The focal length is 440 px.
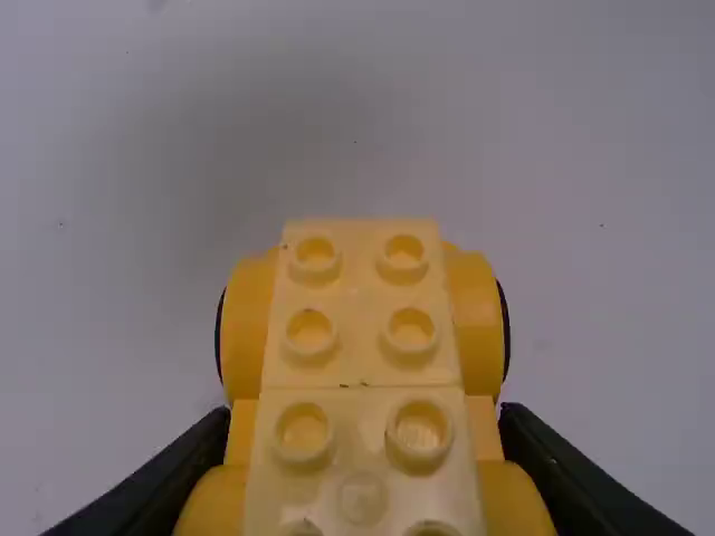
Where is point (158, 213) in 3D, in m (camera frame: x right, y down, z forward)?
(-0.070, -0.020, 0.146)

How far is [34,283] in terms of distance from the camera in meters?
0.13

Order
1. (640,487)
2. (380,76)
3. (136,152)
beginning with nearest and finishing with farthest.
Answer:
(640,487)
(136,152)
(380,76)

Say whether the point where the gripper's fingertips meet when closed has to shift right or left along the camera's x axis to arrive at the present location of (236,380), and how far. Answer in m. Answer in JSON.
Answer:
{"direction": "left", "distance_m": 0.026}

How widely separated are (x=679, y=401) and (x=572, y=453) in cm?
5.7

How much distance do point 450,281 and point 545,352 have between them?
0.147 ft

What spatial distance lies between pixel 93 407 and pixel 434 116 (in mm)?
151

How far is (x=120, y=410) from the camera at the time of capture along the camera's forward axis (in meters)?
0.11

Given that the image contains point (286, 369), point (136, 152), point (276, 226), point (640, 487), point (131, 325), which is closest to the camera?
point (286, 369)

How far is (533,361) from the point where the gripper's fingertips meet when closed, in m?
0.05

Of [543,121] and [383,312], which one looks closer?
[383,312]

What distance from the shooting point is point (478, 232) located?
0.454ft

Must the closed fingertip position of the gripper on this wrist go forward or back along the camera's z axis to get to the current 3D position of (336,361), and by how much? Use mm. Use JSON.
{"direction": "back", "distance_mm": 26}

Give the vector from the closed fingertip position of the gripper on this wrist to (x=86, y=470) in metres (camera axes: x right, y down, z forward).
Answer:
(-0.064, 0.011, 0.003)

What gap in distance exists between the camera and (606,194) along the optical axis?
0.15 meters

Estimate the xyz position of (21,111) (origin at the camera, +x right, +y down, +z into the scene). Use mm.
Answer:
(-146, -68, 183)

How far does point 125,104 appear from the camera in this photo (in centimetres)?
18.5

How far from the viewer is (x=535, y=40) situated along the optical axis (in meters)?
0.21

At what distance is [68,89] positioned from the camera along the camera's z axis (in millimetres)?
192

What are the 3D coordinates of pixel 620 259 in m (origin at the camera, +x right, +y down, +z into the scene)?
(0.077, -0.004, 0.131)

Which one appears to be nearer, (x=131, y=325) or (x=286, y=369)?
(x=286, y=369)

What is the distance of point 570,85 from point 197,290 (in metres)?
0.17

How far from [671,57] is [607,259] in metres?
0.14

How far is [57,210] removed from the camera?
0.15 m

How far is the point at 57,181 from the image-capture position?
0.513 ft

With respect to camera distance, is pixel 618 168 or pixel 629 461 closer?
pixel 629 461

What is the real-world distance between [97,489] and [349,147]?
129 millimetres
